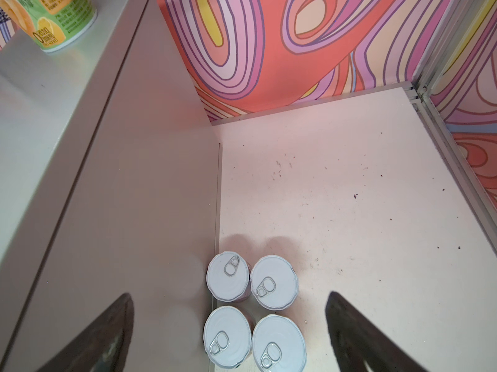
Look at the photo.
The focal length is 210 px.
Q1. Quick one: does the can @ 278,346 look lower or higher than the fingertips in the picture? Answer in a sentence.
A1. The can @ 278,346 is lower in the picture.

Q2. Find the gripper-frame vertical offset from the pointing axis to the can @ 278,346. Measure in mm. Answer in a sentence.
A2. In the wrist camera image, the vertical offset of the can @ 278,346 from the gripper's pointing line is 233 mm down.

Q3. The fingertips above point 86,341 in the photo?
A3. Yes.

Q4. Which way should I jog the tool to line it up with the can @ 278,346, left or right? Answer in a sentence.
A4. Measured against the claw, the can @ 278,346 lies right.

